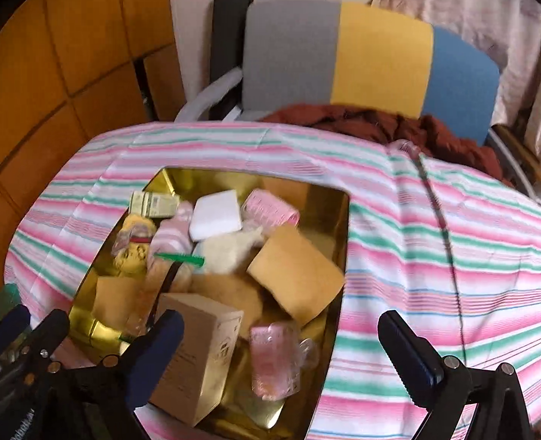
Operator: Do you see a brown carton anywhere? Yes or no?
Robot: Yes.
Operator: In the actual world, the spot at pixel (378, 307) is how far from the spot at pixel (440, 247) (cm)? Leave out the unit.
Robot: 14.5
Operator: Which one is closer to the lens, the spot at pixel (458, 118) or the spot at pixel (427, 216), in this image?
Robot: spot at pixel (427, 216)
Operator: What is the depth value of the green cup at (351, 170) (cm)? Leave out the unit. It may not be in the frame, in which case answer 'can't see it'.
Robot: can't see it
